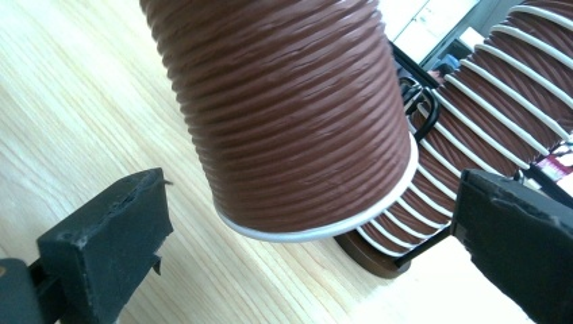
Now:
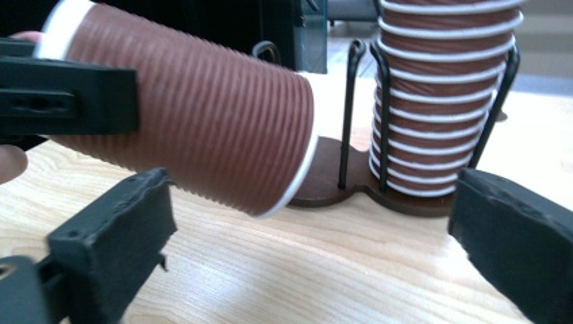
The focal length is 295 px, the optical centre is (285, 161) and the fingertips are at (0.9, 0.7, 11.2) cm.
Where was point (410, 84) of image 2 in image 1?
[443, 142]
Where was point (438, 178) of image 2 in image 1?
[397, 239]
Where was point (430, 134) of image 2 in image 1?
[426, 196]
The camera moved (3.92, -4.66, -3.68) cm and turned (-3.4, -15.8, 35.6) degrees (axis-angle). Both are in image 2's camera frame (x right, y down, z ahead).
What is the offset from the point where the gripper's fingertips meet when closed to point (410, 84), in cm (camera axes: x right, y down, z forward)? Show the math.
Same point in image 1: (443, 142)
Lens distortion: small
With the camera's turn undone = (443, 142) rotated by (3.4, 15.8, -35.6) degrees = (507, -17)
Shift in y = -17 − 84 = -101 px
Pixels from centre = -17 − 161 = -178 px
Depth = (focal length × move down − pixels from centre × move ahead) / shift = (295 × (-4.66) − (-178) × (-3.68)) / (-101) = (-1374.7 − 655.04) / (-101) = -2029.74 / (-101) = 20.1 cm
Right of the camera = (x − centre x) × depth / focal length = (410 − 285) × 20.1 / 295 = 8.5 cm
Down from the camera = (y − centre y) × depth / focal length = (84 − 161) × 20.1 / 295 = -5.2 cm
From the fingertips = (right, down, depth) − fingertips = (8.5, -5.2, 20.1) − (0.9, 0.7, 11.2) = (7.6, -5.9, 8.9) cm
Between the fingers? no
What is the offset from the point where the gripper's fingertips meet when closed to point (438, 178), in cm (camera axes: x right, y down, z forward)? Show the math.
Same point in image 1: (397, 239)
Lens distortion: small
With the camera's turn undone = (397, 239) rotated by (3.4, 15.8, -35.6) degrees = (523, 113)
Shift in x = 523 − 438 = 85 px
Pixels from centre = 523 − 285 = 238 px
Depth = (focal length × move right − pixels from centre × move ahead) / shift = (295 × 3.92 − 238 × (-3.68)) / 85 = (1156.4 − (-875.84)) / 85 = 2032.24 / 85 = 23.9 cm
Right of the camera = (x − centre x) × depth / focal length = (438 − 285) × 23.9 / 295 = 12.4 cm
Down from the camera = (y − centre y) × depth / focal length = (178 − 161) × 23.9 / 295 = 1.4 cm
From the fingertips = (right, down, depth) − fingertips = (12.4, 1.4, 23.9) − (0.9, 0.7, 11.2) = (11.5, 0.7, 12.7) cm
Between the fingers? no
